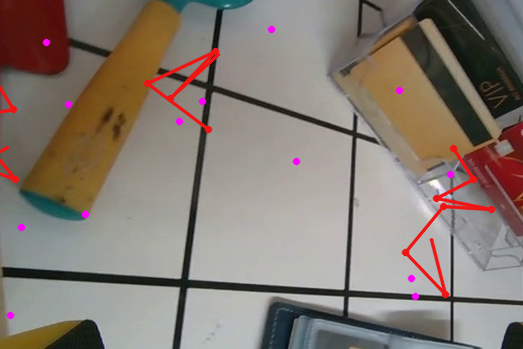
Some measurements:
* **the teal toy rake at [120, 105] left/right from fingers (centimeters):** left by 7.2
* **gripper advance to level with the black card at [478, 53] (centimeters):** 18.1
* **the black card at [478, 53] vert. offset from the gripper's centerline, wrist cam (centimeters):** up by 3.7
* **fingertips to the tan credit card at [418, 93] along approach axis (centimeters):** 18.0
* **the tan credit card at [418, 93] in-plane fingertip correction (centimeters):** right by 7.1, up by 1.4
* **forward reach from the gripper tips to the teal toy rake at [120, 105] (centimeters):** 9.4
